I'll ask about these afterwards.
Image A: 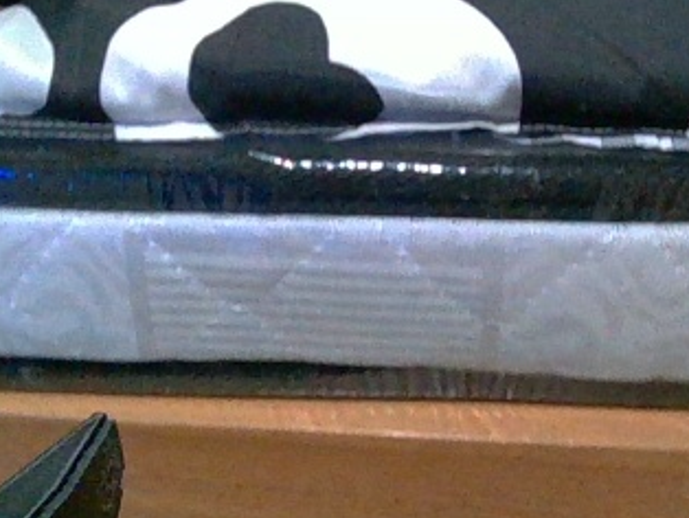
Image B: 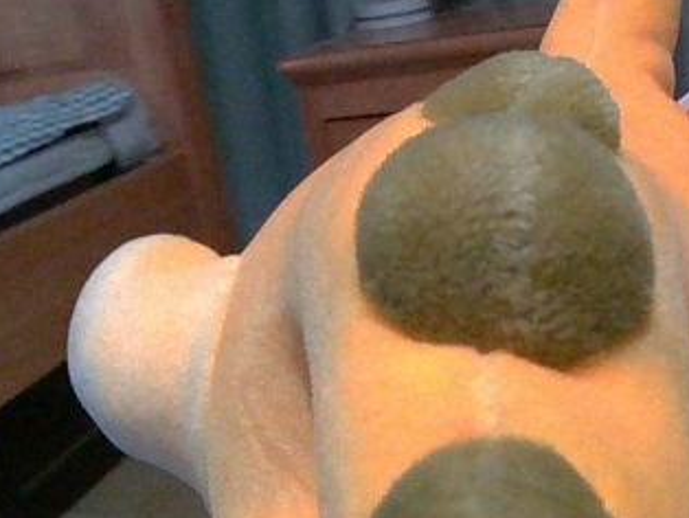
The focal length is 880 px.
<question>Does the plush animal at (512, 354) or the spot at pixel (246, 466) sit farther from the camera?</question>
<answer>The spot at pixel (246, 466).</answer>
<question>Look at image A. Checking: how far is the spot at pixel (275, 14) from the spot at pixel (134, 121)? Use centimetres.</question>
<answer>4.9 centimetres.</answer>
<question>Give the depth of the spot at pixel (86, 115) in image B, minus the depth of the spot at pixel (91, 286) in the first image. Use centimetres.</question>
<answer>84.6 centimetres.</answer>
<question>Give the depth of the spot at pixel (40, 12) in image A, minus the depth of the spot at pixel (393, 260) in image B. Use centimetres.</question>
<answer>18.4 centimetres.</answer>
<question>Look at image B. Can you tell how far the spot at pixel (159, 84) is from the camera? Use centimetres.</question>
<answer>115.3 centimetres.</answer>
